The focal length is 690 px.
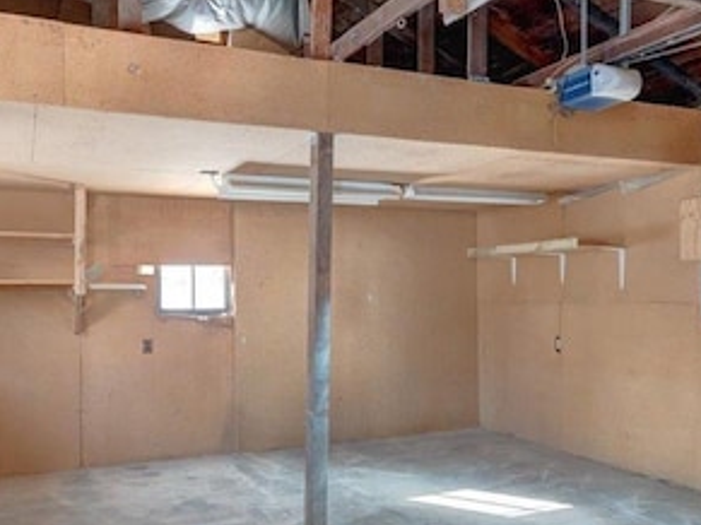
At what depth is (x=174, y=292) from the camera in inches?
225

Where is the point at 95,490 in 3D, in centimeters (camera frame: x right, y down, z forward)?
(-179, 159, 460)

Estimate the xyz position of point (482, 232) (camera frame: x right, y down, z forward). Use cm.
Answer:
(130, -29, 701)

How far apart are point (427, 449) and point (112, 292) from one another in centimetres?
302

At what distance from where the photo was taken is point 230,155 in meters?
4.11

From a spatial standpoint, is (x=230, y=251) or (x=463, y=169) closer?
(x=463, y=169)

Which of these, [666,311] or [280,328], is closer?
[666,311]

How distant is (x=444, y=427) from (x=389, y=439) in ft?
2.18

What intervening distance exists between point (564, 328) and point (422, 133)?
9.49 ft

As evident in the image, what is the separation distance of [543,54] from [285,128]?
2481mm

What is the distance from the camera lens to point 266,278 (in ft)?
19.7

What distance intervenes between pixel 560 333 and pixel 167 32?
4.00 m

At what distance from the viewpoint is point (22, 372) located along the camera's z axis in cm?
511

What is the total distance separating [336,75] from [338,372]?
3321 mm

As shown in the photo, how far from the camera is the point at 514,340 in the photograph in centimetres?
654

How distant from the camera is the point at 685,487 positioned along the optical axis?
4885 millimetres

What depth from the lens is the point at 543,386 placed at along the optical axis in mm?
6196

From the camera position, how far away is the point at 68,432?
5214mm

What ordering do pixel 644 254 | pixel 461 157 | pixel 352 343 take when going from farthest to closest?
1. pixel 352 343
2. pixel 644 254
3. pixel 461 157

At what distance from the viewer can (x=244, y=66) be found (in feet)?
11.2

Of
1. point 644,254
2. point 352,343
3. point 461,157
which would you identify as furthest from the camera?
point 352,343

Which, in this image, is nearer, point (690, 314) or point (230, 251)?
point (690, 314)

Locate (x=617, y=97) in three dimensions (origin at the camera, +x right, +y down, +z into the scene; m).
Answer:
(1.44, -0.89, 3.88)
